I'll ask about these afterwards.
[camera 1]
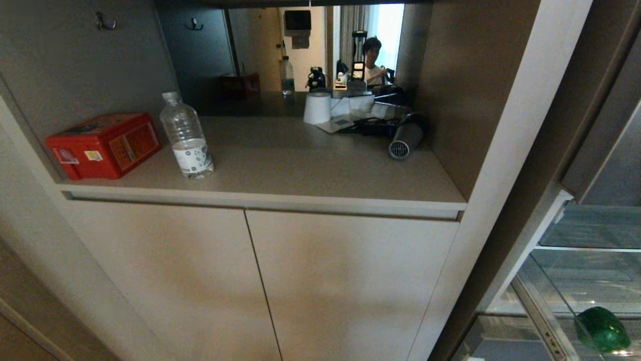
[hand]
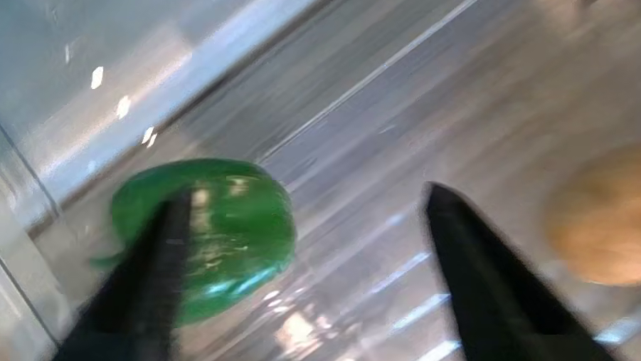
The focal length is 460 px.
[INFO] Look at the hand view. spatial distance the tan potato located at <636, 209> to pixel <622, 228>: 0.4 in
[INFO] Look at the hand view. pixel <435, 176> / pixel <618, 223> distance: 3.5 in
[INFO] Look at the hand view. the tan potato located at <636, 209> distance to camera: 8.8 in
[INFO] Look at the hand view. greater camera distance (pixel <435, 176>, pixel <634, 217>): pixel <435, 176>
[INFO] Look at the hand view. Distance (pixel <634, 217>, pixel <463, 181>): 3.1 in
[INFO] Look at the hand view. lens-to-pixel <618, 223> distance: 8.8 in
